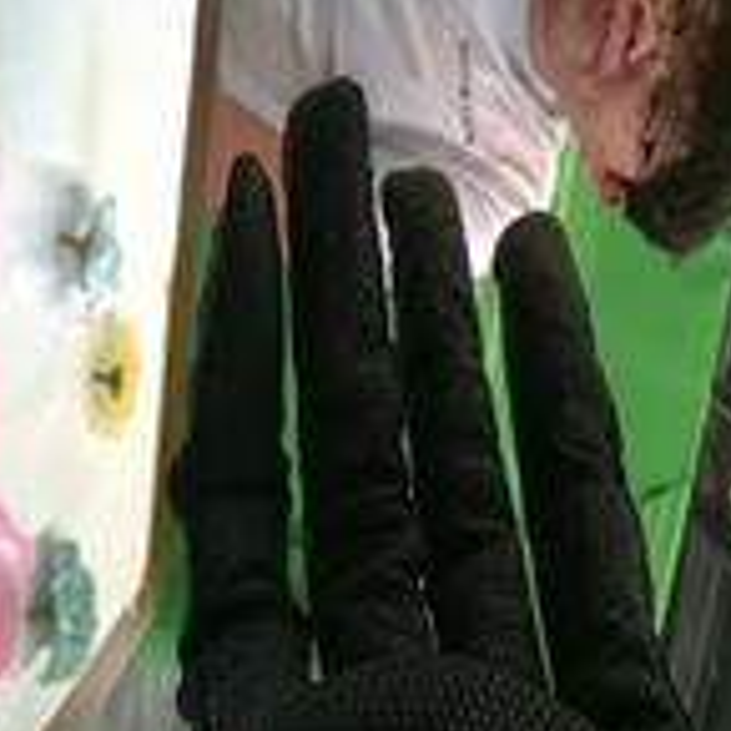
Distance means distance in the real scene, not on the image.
spatial distance pixel [63, 698] to pixel [713, 446]: 9.3 feet
further back: pixel [63, 698] or pixel [667, 390]: pixel [667, 390]
camera depth of pixel [713, 446]: 8.2 feet
measured depth of pixel [657, 415]: 4.7 feet
camera range to pixel [88, 673]: 1.3 feet
foreground pick, pixel [98, 395] vs pixel [597, 299]: pixel [98, 395]
distance between pixel [597, 299] and pixel [88, 673]: 4.3 feet
